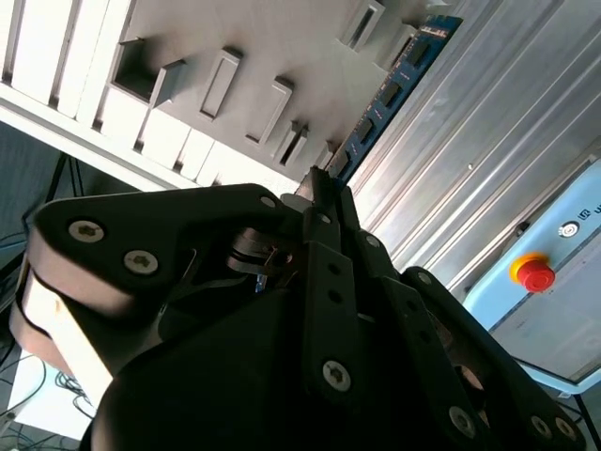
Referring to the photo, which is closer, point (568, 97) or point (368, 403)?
point (368, 403)

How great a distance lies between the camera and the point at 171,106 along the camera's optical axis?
12.64 inches

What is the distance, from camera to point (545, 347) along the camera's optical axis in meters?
0.418

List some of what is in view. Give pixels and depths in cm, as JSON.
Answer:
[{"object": "red stop button", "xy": [536, 272], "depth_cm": 33.4}]

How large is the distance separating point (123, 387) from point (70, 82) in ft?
1.141

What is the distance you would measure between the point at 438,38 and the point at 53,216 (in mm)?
139

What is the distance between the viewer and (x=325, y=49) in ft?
0.963

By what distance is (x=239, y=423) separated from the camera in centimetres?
5.8

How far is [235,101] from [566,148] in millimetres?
301

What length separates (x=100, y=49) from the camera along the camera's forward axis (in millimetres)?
305

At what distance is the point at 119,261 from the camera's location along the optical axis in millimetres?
73

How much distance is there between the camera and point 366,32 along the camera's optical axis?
0.882ft

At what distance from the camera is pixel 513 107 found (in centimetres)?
31.8

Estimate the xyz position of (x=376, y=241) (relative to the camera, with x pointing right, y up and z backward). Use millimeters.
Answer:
(28, -7, -136)

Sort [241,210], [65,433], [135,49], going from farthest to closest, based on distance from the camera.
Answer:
[65,433] → [135,49] → [241,210]

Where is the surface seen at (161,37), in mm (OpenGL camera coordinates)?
(-109, 147, -293)

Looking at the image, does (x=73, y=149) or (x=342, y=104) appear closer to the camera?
(x=342, y=104)

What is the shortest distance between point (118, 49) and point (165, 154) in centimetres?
10.6
